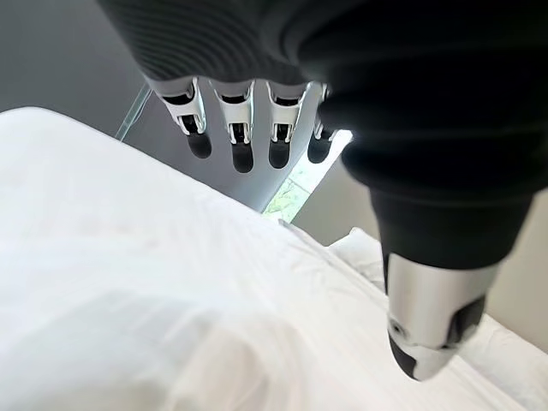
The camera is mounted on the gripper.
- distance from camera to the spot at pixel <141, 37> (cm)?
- 7.1 cm
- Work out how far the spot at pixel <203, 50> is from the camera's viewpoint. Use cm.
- 7.0 cm
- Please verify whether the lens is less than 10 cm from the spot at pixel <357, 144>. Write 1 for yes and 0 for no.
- 1
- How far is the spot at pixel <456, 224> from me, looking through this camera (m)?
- 0.062 m
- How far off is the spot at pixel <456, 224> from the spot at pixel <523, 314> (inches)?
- 50.3 in
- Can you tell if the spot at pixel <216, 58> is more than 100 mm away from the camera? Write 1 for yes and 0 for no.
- 0
